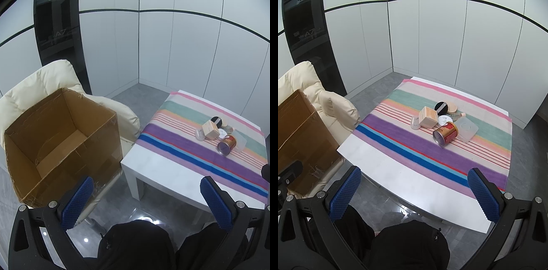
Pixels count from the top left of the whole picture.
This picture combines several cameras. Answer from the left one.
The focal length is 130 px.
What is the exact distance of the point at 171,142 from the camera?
424 mm

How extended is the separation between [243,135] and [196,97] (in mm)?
327

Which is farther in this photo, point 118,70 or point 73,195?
point 118,70

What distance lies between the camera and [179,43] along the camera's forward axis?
3.224 feet

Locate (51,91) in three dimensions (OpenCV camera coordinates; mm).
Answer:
(-412, -212, 496)

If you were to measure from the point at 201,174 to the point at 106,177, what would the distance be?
0.29m

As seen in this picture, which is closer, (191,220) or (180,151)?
(180,151)

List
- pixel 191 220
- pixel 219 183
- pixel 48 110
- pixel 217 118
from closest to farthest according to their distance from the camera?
1. pixel 219 183
2. pixel 48 110
3. pixel 217 118
4. pixel 191 220

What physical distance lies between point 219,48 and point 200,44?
0.605 ft

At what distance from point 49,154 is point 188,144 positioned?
556 mm

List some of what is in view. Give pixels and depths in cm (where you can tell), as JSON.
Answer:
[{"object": "open brown cardboard box", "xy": [64, 143], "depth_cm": 48.7}, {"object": "cream padded armchair", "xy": [43, 80]}]

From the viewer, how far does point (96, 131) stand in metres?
0.24

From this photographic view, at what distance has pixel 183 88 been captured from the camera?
1.31 m

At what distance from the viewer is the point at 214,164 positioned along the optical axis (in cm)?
35.3

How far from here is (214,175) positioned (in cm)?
32.8

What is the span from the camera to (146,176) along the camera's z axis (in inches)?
13.78

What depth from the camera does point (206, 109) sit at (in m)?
0.55

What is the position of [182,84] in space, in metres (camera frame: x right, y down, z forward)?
(0.528, -0.580, 1.285)
